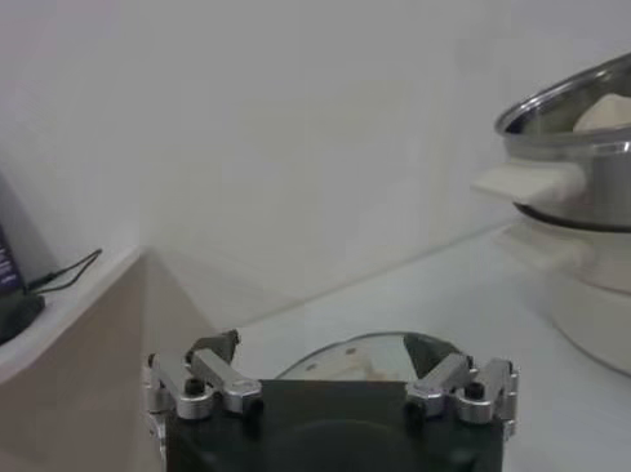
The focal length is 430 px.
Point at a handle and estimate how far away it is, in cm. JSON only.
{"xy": [529, 182], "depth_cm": 30.3}
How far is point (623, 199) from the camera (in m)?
0.27
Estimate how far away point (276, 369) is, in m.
0.57
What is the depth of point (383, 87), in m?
0.63
